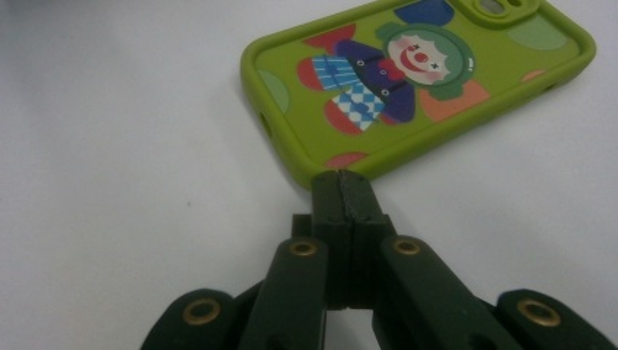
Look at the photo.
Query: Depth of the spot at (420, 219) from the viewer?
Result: Roughly 4.7 in
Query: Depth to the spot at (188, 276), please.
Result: Roughly 4.2 in
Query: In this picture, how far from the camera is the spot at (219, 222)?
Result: Roughly 4.6 in
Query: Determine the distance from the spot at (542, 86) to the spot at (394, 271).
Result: Roughly 5.1 in
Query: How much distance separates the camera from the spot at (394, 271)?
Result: Roughly 2.5 in
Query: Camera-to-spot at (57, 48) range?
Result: Roughly 5.9 in
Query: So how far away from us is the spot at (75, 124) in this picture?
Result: Roughly 5.2 in
